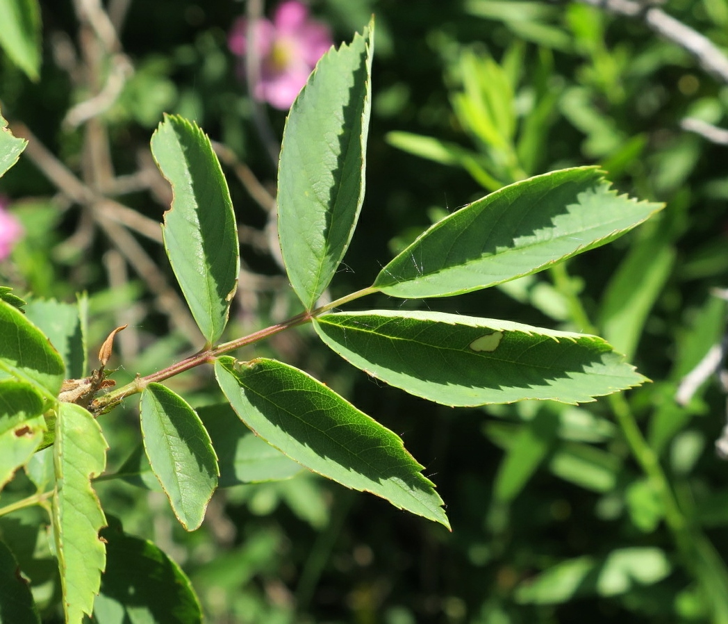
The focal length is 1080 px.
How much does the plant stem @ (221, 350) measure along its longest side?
around 3.5 centimeters
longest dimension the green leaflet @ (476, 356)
around 3.7 centimeters
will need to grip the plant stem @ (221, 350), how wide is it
around 0.1 centimeters
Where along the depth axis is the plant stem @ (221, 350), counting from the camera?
around 12.6 centimeters
